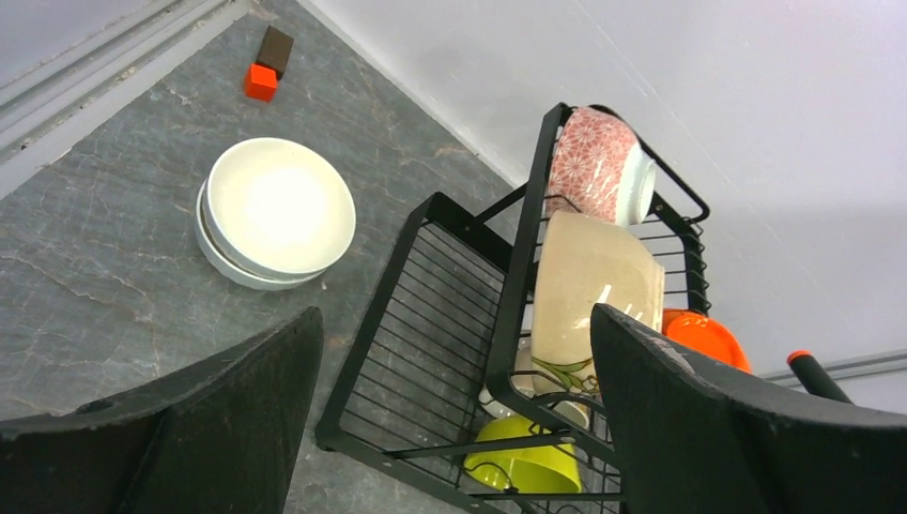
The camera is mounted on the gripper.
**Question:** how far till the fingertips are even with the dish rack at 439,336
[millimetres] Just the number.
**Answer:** 186

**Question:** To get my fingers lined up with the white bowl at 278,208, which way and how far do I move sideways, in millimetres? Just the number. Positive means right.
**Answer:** -140

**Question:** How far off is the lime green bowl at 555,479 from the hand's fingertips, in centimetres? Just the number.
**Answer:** 36.2

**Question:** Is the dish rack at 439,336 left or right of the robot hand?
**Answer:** left

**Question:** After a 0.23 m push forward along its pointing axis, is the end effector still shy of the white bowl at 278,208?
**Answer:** no

